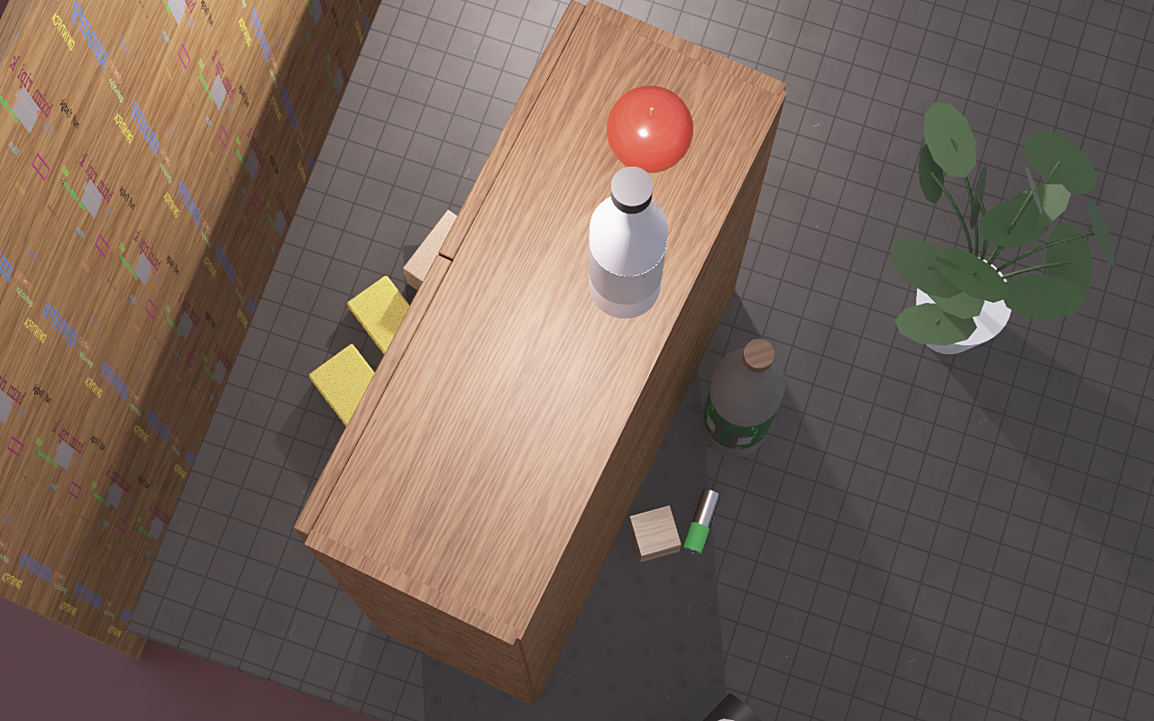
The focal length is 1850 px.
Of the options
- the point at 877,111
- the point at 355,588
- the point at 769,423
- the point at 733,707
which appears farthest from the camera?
the point at 877,111

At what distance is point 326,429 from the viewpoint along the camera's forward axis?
2.098 metres

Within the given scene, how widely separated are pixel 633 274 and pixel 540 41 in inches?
34.32

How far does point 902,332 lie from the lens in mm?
1972

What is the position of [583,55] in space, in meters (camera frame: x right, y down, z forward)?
(0.006, -0.263, 1.593)

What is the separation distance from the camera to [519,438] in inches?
59.22

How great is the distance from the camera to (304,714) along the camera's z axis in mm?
2623

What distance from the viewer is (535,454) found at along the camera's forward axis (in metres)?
1.501

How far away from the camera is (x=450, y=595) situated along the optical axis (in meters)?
1.471

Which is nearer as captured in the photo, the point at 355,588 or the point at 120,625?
the point at 355,588

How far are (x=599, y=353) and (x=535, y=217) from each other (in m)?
0.131

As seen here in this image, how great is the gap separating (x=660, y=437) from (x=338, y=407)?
363 mm

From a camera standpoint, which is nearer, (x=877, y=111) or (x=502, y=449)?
(x=502, y=449)

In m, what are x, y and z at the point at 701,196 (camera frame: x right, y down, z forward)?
(0.105, -0.139, 1.559)

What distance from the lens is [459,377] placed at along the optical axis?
1518 millimetres

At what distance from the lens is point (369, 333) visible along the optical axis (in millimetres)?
2105

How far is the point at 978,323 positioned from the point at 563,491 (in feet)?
2.356
